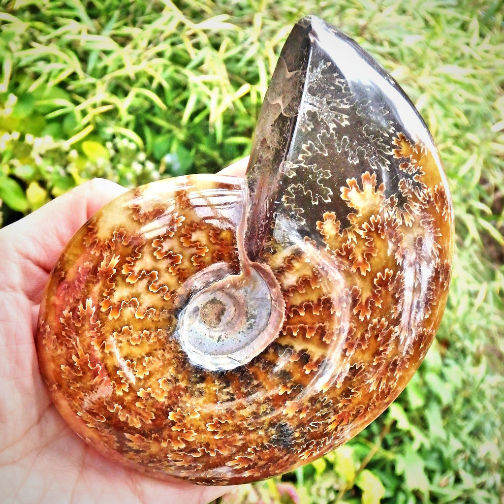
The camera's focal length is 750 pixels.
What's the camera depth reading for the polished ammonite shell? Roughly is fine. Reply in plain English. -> It's about 20 cm away.
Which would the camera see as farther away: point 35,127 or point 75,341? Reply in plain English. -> Farther: point 35,127
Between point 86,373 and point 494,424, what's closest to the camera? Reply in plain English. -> Point 86,373 sits closer.
